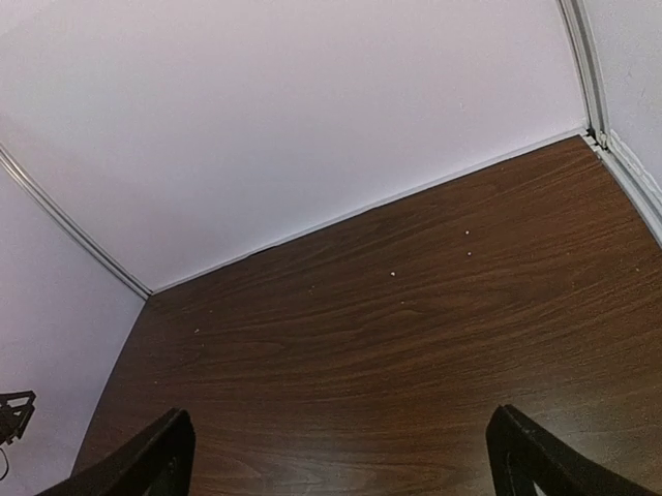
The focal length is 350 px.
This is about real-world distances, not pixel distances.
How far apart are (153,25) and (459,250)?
0.58 meters

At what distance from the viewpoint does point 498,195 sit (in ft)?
1.49

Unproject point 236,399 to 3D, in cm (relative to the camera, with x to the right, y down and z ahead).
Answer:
(-14.3, 22.0, 45.7)

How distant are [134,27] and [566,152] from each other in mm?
713

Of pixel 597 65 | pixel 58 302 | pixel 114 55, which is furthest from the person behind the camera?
pixel 58 302

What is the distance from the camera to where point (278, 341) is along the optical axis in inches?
19.55

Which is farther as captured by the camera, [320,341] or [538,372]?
[320,341]

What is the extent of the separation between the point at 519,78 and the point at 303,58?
0.32 m

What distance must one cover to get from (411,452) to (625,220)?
344 millimetres

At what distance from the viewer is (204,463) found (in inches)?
15.70

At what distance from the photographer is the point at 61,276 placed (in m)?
0.75

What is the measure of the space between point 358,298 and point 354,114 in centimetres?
28.1

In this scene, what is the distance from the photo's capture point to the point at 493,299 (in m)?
0.35

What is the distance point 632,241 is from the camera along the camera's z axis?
0.29m

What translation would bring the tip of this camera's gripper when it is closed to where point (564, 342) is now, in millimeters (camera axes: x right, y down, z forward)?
(213, 36, 182)

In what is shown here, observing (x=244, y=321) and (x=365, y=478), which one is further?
(x=244, y=321)

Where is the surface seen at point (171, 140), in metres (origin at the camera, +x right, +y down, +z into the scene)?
(-0.313, -0.201, 0.596)

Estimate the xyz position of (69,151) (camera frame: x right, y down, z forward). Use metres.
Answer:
(-0.626, -0.223, 0.640)

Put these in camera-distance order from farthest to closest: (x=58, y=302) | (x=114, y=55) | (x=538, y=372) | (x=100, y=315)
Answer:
(x=100, y=315) → (x=58, y=302) → (x=114, y=55) → (x=538, y=372)

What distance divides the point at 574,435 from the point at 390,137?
477mm

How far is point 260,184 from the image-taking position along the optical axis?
645 millimetres

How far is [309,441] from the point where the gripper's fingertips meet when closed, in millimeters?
309

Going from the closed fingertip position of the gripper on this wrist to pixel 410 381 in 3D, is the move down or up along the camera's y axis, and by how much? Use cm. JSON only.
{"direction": "down", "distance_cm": 8.7}

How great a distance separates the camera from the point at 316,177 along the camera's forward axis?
0.62 m

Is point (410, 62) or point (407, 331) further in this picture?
point (410, 62)

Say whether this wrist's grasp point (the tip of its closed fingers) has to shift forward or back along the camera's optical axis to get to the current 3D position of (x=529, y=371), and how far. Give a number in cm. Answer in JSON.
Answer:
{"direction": "forward", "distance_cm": 18.5}

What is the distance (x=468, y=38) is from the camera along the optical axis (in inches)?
16.07
